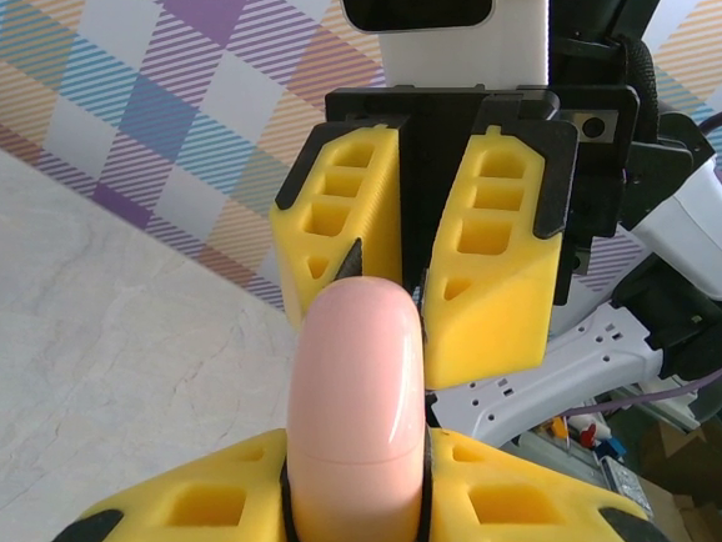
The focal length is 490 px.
Tell me how far into the scene the spot at (14, 119) sits, measured from the camera. In cm, please.
I'd estimate 68.1 cm.
Tell me how far into the scene the spot at (578, 460) sits, measured from the camera. In cm, please.
I'd estimate 83.7 cm.
Tell me how far into the scene the spot at (299, 460) sits, measured from the camera. In cm, please.
I'd estimate 6.6 cm.
Tell me how far into the scene the spot at (501, 201) sits, measured from the camera. In cm, please.
I'd estimate 11.2 cm.
Tell me how far into the scene the spot at (195, 195) sits, measured from the camera. In cm, please.
I'd estimate 70.8 cm.
Tell me how far into the scene the spot at (660, 292) sits, measured from the camera. In cm, please.
I'd estimate 41.6 cm.
From the camera, how far is the spot at (451, 515)? In cm, please.
6.0 cm from the camera.
What's the length of the vector from the spot at (14, 119) to the spot at (660, 292)? In cm, please.
roughly 82.4 cm
